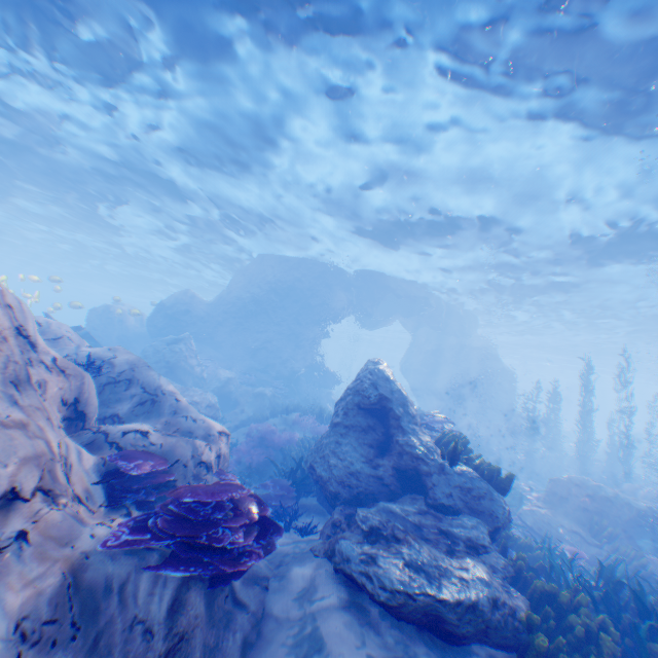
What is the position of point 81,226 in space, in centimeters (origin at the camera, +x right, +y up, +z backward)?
(-2090, 865, -2781)

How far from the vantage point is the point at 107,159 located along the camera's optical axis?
16.7 metres

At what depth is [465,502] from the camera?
6508mm

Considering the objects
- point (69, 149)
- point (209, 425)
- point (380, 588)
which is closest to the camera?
point (380, 588)

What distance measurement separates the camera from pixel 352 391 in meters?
8.75

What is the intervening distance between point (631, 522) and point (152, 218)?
2949 cm

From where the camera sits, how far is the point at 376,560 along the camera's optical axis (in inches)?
185

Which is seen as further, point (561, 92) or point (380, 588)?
point (561, 92)

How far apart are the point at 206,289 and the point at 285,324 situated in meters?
23.4

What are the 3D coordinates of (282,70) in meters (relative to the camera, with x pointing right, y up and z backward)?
(-1.41, 7.80, -9.92)

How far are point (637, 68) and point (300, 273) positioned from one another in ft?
65.1

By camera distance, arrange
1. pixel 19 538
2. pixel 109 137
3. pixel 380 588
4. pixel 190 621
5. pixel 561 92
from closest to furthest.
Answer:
pixel 19 538 < pixel 190 621 < pixel 380 588 < pixel 561 92 < pixel 109 137

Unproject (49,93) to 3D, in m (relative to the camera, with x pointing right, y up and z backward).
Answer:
(-10.76, 9.10, -12.69)

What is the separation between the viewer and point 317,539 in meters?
6.10

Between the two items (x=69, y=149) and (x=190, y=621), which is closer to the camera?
(x=190, y=621)

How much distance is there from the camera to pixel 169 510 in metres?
4.13

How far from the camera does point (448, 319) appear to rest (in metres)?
30.5

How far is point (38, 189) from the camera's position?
71.8 feet

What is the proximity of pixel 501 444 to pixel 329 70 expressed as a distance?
27.2 metres

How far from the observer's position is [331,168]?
46.1 feet

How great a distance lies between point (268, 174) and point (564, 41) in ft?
37.1

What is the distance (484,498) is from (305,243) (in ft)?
62.5

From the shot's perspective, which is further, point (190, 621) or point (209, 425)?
point (209, 425)
